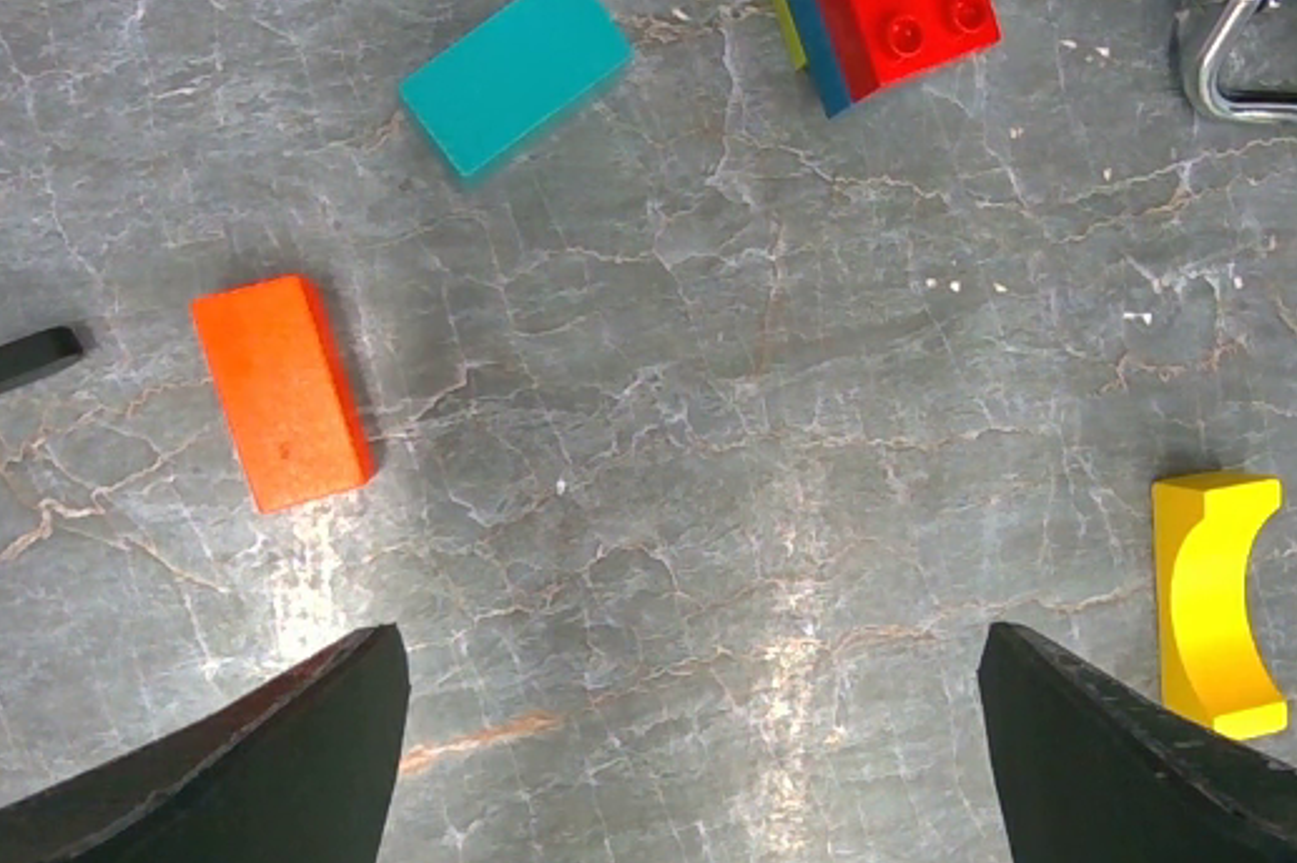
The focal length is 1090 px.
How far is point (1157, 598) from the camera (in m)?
0.330
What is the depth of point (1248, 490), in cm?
30.2
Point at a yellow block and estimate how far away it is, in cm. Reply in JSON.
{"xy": [1217, 508], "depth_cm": 30.4}
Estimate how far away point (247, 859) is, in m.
0.096
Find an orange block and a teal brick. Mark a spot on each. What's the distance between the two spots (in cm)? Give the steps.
Orange block: pixel (264, 332), depth ≈ 24.5 cm
Teal brick: pixel (545, 51), depth ≈ 24.8 cm
Offset across the image ≈ 9.1 cm
Depth offset = 24.8 - 24.5 = 0.3 cm
Total distance = √(offset across the image² + depth offset²) = √(9.1² + 0.3²) = 9.1 cm
